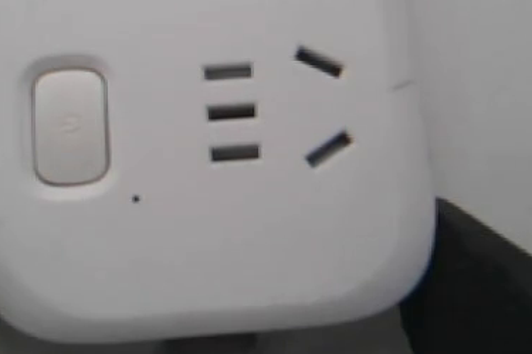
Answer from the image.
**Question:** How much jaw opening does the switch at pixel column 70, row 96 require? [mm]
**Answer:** Maybe 10 millimeters.

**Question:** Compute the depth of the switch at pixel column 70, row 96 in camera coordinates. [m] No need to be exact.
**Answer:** About 0.10 meters from the camera.

